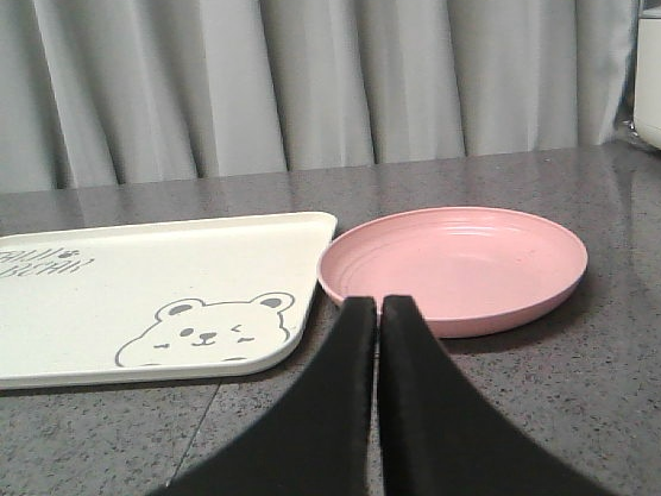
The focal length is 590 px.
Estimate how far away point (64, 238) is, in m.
0.630
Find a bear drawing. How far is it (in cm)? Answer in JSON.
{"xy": [191, 332], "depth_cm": 41.5}
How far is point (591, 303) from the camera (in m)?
0.408
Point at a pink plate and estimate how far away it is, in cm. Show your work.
Position in the image: (484, 270)
Endpoints: (319, 272), (583, 272)
Span in the image = 583 - 319 = 264 px
Physical span ≈ 18.7 cm
Distance from the camera = focal length · physical span / span in the image = 590 · 18.7 / 264 = 41.8 cm
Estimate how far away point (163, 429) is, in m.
0.325
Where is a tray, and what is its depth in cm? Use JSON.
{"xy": [188, 299], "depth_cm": 46.5}
